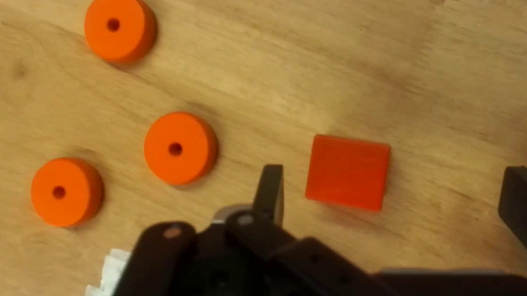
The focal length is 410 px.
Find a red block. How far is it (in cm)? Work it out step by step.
Pixel: (349, 161)
Edge pixels: (309, 166), (385, 178)
Span in pixels = sqrt((385 - 309)**2 + (178 - 166)**2) = 77 px
Actual span ~ 3.2 cm
Depth = focal length * actual span / span in pixels = 410 * 3.2 / 77 = 17.0 cm
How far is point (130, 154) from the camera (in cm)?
22.2
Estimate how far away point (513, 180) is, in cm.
14.9
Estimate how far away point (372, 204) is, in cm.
16.8
